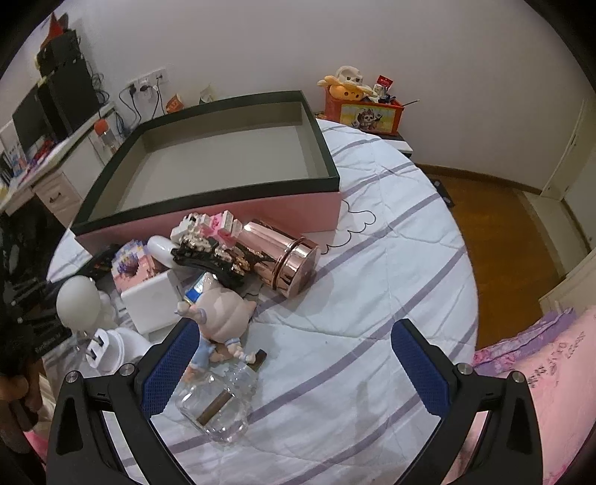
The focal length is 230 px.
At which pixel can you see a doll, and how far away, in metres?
(220,313), 0.139 metres

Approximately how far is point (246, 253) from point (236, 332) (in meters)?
0.057

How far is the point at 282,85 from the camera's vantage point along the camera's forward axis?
89.0 centimetres

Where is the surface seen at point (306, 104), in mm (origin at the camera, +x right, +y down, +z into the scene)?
(16, -194, 250)

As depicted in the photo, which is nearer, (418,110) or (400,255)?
(400,255)

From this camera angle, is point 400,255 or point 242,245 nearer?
point 242,245

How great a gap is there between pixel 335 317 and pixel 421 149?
1509 millimetres

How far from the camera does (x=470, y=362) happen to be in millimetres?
137

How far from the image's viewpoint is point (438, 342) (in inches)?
5.79

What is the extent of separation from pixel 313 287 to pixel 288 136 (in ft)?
0.764

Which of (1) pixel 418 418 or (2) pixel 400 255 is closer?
(1) pixel 418 418

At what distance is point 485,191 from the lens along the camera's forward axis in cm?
132.0

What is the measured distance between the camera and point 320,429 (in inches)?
4.76

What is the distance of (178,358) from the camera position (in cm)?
8.1

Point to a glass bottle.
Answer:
(220,406)

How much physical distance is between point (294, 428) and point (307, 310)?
89 mm

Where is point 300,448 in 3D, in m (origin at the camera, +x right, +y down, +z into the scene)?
(0.004, 0.128, 0.113)

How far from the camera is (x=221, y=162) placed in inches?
10.70

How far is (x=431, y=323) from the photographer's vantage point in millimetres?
156
